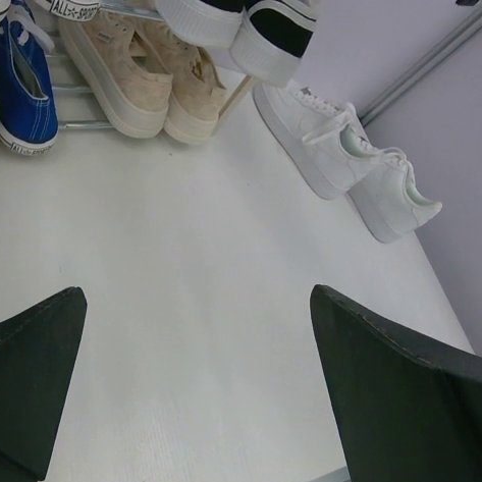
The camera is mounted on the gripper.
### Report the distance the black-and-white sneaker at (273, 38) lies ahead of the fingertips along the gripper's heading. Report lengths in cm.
32.7

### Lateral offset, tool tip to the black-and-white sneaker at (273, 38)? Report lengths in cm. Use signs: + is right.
7.5

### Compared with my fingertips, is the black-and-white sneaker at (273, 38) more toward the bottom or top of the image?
top

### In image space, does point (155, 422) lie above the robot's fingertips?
no

